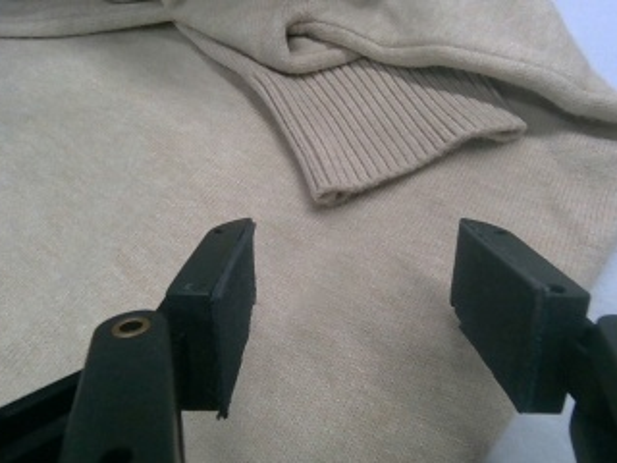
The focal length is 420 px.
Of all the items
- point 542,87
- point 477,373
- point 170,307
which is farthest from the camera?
point 542,87

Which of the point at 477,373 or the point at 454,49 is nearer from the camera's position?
the point at 477,373

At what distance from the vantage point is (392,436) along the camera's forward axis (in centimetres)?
10.0

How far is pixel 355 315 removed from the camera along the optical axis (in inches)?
4.62

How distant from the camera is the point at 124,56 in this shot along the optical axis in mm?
191

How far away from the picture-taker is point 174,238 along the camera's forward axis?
0.14 m

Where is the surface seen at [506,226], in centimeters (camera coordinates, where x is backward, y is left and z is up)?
(-12.8, -6.1, 0.1)

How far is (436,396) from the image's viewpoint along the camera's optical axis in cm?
10.4

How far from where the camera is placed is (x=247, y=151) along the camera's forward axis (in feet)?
0.51

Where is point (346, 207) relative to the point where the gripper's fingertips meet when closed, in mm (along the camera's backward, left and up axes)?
(-25, -1, 14)

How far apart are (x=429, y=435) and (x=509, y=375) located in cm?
3.4

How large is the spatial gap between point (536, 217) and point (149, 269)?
0.401ft

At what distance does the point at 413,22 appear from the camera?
0.15 metres

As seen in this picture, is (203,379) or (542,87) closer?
(203,379)

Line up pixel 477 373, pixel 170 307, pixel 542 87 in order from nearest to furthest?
pixel 170 307 → pixel 477 373 → pixel 542 87

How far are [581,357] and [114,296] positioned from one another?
120 millimetres

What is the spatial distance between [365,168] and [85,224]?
0.10m

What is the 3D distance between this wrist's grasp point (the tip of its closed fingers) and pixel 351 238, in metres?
0.02

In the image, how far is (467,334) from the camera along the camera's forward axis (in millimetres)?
100

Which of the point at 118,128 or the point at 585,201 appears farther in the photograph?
the point at 118,128

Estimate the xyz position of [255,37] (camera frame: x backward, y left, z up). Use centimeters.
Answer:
(-16.7, 2.1, 7.7)

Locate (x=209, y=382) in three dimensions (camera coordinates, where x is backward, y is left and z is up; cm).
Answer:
(-7.1, 1.7, -2.6)

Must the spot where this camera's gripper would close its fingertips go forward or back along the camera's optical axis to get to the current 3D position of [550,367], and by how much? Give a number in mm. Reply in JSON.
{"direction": "back", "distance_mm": 43}

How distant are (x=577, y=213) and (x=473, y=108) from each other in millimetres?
48

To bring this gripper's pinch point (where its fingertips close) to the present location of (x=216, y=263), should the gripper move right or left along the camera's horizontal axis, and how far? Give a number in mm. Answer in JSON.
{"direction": "left", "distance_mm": 28}

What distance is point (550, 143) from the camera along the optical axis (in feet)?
0.47

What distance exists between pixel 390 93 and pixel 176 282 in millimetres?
117
